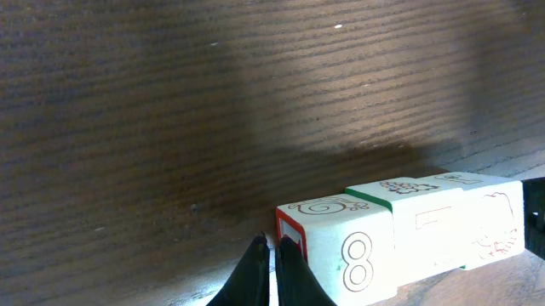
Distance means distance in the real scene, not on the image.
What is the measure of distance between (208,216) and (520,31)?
6.99 inches

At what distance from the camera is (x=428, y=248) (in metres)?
0.09

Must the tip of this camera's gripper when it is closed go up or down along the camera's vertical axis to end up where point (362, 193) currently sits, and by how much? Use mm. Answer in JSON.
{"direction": "up", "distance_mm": 19}

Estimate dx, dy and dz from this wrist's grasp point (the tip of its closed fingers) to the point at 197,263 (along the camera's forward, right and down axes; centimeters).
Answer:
(0.7, -2.8, 0.7)

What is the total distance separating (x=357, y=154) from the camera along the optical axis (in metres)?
0.12

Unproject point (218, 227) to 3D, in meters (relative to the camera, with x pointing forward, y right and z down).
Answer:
(0.103, -0.021, 0.028)

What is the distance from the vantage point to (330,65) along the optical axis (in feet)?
0.37

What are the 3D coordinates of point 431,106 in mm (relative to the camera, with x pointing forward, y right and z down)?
(128, 73, -22)

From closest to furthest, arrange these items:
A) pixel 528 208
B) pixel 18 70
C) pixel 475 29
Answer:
1. pixel 18 70
2. pixel 528 208
3. pixel 475 29

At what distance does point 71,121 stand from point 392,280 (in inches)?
4.57

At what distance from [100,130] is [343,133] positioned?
9.0cm

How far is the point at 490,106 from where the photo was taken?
0.452ft

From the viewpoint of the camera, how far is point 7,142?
0.275 ft

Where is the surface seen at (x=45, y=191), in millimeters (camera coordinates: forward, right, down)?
(87, -73, 12)

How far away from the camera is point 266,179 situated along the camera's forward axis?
0.11 metres

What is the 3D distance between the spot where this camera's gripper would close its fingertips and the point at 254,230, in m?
0.01

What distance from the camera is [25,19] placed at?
8.3 cm

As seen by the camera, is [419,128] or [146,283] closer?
[146,283]

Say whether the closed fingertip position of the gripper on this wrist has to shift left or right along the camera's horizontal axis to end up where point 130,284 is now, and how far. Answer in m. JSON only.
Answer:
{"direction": "left", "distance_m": 0.049}

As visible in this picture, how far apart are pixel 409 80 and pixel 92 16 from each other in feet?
0.41

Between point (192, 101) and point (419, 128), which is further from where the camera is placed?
point (419, 128)

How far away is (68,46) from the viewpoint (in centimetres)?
8.6

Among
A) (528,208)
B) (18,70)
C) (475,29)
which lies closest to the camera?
(18,70)

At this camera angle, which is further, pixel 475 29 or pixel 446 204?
pixel 475 29

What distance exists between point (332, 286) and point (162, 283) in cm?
6.1

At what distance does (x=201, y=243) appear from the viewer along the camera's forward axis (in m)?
0.10

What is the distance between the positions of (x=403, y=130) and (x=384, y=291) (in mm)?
69
